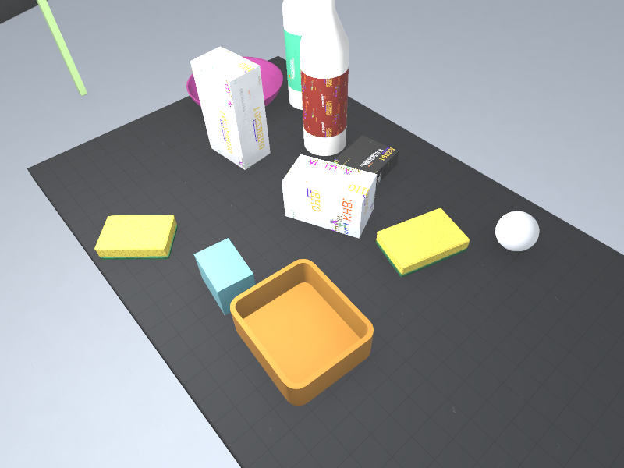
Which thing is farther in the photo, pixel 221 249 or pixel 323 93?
pixel 323 93

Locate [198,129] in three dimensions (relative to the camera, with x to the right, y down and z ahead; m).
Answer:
(-0.215, -0.198, 0.878)

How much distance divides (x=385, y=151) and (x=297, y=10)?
276mm

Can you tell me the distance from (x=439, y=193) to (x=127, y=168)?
21.06 inches

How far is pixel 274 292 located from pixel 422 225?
23.6 cm

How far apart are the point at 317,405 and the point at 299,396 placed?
0.032 metres

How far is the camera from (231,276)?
582 mm

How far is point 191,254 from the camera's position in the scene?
67.8 centimetres

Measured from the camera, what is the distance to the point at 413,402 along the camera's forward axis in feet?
1.727

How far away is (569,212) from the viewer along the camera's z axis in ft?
5.640

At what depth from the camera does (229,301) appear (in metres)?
0.594

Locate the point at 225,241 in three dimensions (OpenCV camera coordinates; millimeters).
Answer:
(-117, 10, 621)

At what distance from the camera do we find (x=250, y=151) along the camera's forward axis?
783mm

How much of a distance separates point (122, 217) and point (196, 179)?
14.4 centimetres

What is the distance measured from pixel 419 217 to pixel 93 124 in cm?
196.0

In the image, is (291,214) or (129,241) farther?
(291,214)

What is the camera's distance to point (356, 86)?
2.318m

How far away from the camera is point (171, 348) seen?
22.81 inches

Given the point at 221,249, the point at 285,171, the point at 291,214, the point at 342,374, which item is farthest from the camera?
the point at 285,171

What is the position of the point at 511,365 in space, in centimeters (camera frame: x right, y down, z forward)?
(23.8, 15.7, 55.3)

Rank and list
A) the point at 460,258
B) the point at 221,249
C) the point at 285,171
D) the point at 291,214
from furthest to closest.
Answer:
the point at 285,171 > the point at 291,214 > the point at 460,258 > the point at 221,249

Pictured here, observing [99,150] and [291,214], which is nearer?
[291,214]

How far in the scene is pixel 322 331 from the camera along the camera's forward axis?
58.6 cm
